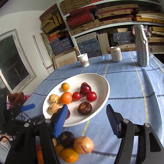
Q1. As seen in the photo, which lies farther from the camera: the tall metal bottle seen at (142, 46) or the spot at pixel (103, 44)?
A1. the spot at pixel (103, 44)

Q2. What's the range from the camera to the paper cup seen at (84, 61)? Roughly is fine.
A2. 53 cm

Q3. What's the depth to the wrinkled brown fruit seen at (84, 108)? Roughly is fine.
A3. 20 cm

Q4. Need depth of the spot at pixel (101, 39) from the camera. Roughly is fine.
A4. 116 cm

